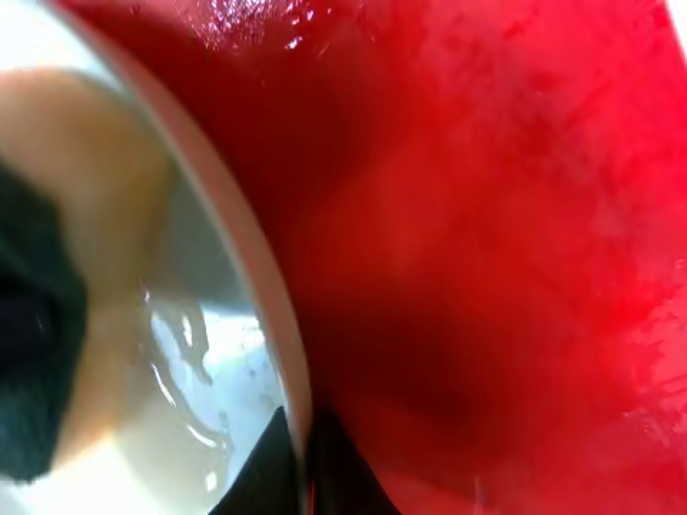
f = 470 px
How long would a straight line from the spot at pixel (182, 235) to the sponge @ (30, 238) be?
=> The estimated distance from the sponge @ (30, 238) to the spot at pixel (182, 235) is 2.9 centimeters.
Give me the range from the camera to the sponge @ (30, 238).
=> Along the camera's viewing axis, the sponge @ (30, 238) is 8.6 centimeters out.
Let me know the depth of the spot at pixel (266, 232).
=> From the lens, the spot at pixel (266, 232) is about 9.0 centimeters away.
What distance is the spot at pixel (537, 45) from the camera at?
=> Measured from the camera, the spot at pixel (537, 45) is 6.4 centimeters away.
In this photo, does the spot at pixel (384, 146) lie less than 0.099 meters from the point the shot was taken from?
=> yes
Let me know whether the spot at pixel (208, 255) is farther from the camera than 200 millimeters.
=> no
